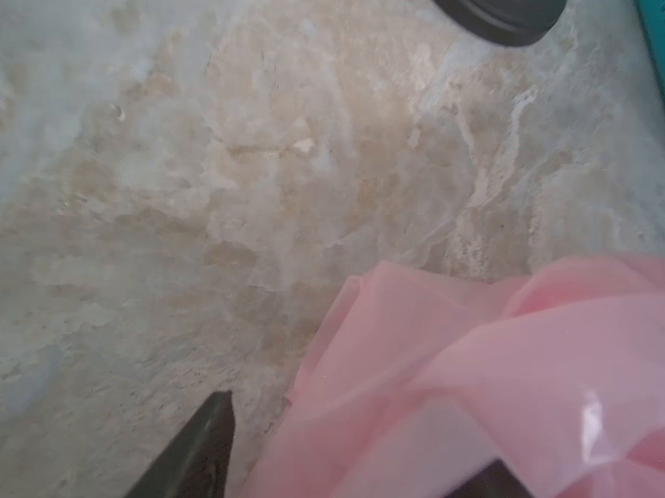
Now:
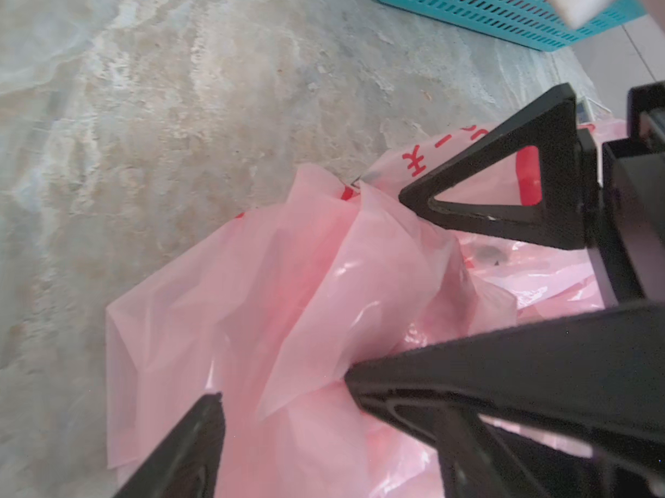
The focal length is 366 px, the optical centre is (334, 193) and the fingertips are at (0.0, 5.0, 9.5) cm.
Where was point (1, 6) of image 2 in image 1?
[396, 184]
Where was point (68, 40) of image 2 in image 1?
[438, 220]
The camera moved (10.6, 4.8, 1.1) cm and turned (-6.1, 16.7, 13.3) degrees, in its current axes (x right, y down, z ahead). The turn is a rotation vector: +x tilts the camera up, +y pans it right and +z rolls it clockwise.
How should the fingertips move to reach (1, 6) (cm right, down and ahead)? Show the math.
Same point in image 1: (396, 184)
Lens distortion: small
With the camera's turn undone = (396, 184) rotated by (6.1, -16.7, -13.3) degrees = (281, 143)
Shift in x = 281 - 1 = 280 px
Pixels from centre = 281 - 334 = -53 px
Depth = (focal length * move right - pixels from centre * move ahead) / shift = (366 * 10.6 - (-53) * 1.1) / 280 = (3879.6 - (-58.3)) / 280 = 3937.9 / 280 = 14.1 cm
Right of the camera ≈ -12.8 cm
Down from the camera ≈ -6.8 cm
Offset = (right, down, depth) - fingertips = (-12.8, -6.8, 14.1) - (0.0, 5.0, 9.5) = (-12.8, -11.8, 4.6) cm
Would closing now pinch that exact spot? no
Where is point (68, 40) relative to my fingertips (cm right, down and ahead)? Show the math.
Same point in image 1: (438, 220)
Lens distortion: small
With the camera's turn undone = (438, 220) rotated by (6.1, -16.7, -13.3) degrees = (328, 169)
Shift in x = 328 - 68 = 260 px
Pixels from centre = 328 - 334 = -6 px
Depth = (focal length * move right - pixels from centre * move ahead) / shift = (366 * 10.6 - (-6) * 1.1) / 260 = (3879.6 - (-6.6)) / 260 = 3886.2 / 260 = 14.9 cm
Right of the camera ≈ -10.8 cm
Down from the camera ≈ -5.9 cm
Offset = (right, down, depth) - fingertips = (-10.8, -5.9, 14.9) - (0.0, 5.0, 9.5) = (-10.8, -10.9, 5.4) cm
Would closing now pinch that exact spot? no
